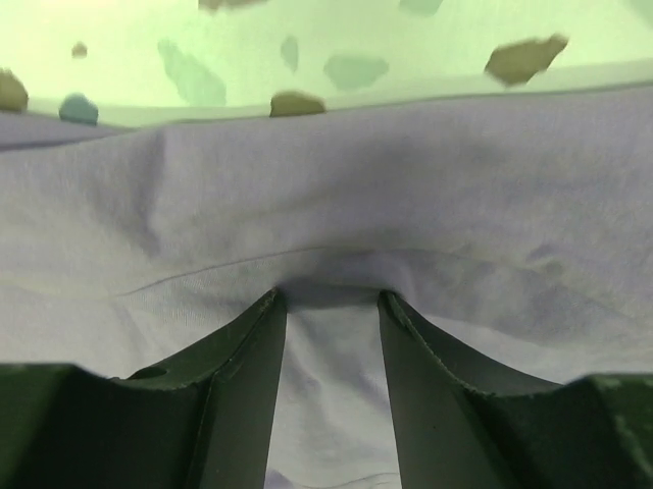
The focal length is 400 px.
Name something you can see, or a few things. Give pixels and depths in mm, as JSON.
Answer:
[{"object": "cloth", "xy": [337, 224], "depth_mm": 130}]

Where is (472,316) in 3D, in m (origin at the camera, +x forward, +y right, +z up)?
(0.144, 0.050, -0.024)

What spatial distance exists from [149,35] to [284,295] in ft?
0.297

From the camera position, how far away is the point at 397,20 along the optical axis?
10.3 cm

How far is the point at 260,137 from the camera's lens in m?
0.120

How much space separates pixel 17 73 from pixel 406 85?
114 mm

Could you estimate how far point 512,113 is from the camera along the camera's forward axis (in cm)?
11.1

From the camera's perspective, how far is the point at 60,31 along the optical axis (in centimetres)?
11.1

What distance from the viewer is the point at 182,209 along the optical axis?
13.1cm

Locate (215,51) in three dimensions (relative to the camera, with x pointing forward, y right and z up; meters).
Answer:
(0.110, -0.033, 0.055)

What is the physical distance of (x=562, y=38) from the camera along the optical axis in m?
0.102

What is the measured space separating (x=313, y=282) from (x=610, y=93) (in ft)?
0.343

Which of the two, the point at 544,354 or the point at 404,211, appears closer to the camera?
the point at 404,211

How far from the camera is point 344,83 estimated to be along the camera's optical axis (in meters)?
0.112

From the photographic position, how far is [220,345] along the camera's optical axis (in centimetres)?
9.2

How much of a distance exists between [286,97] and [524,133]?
2.71 inches

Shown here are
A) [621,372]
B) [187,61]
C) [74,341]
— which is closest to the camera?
[187,61]

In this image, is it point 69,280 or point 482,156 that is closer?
point 482,156
